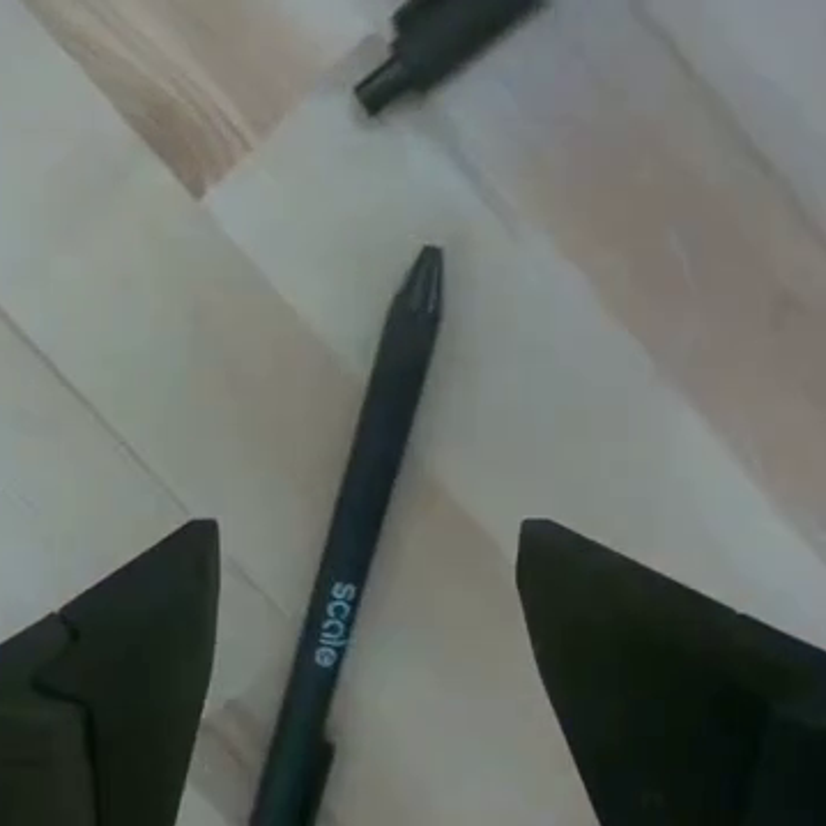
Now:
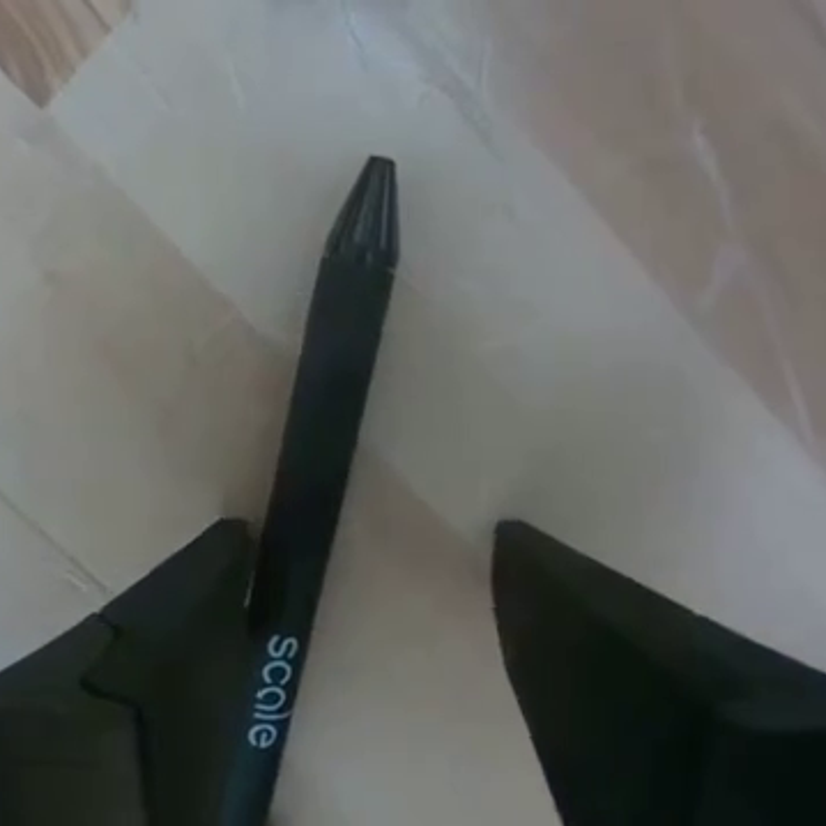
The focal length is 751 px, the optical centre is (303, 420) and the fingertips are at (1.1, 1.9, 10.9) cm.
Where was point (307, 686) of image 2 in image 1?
[361, 624]
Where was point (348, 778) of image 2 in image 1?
[394, 700]
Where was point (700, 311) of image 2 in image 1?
[669, 366]
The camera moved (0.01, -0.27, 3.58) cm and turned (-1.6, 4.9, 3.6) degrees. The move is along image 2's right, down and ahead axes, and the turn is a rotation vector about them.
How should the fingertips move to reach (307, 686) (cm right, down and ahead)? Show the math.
Match in image 1: (361, 624)
Lens distortion: small
Corrected for the turn = (361, 624) rotated by (1.6, -4.9, -3.6) degrees = (308, 599)
Shift in y = 599 - 686 = -87 px
Pixels from centre = 599 - 420 = 179 px
Depth = (focal length * move down - pixels from centre * move ahead) / shift = (751 * (-0.27) - 179 * 3.58) / (-87) = (-202.77 - 640.82) / (-87) = -843.59 / (-87) = 9.7 cm
Right of the camera = (x - centre x) * depth / focal length = (307 - 303) * 9.7 / 751 = 0.1 cm
Down from the camera = (y - centre y) * depth / focal length = (686 - 420) * 9.7 / 751 = 3.4 cm
Offset = (right, down, depth) - fingertips = (0.1, 3.4, 9.7) - (1.1, 1.9, 10.9) = (-1.0, 1.5, -1.2) cm
If I closed now, would that point be between the fingertips? maybe
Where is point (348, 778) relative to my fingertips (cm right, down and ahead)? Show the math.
Match in image 1: (394, 700)
Lens distortion: small
Corrected for the turn = (394, 700) rotated by (1.6, -4.9, -3.6) degrees = (345, 670)
Shift in y = 670 - 778 = -108 px
Pixels from centre = 670 - 420 = 250 px
Depth = (focal length * move down - pixels from centre * move ahead) / shift = (751 * (-0.27) - 250 * 3.58) / (-108) = (-202.77 - 895) / (-108) = -1097.77 / (-108) = 10.2 cm
Right of the camera = (x - centre x) * depth / focal length = (348 - 303) * 10.2 / 751 = 0.6 cm
Down from the camera = (y - centre y) * depth / focal length = (778 - 420) * 10.2 / 751 = 4.9 cm
Offset = (right, down, depth) - fingertips = (0.6, 4.9, 10.2) - (1.1, 1.9, 10.9) = (-0.5, 3.0, -0.7) cm
If I closed now, would that point be between the fingertips? no
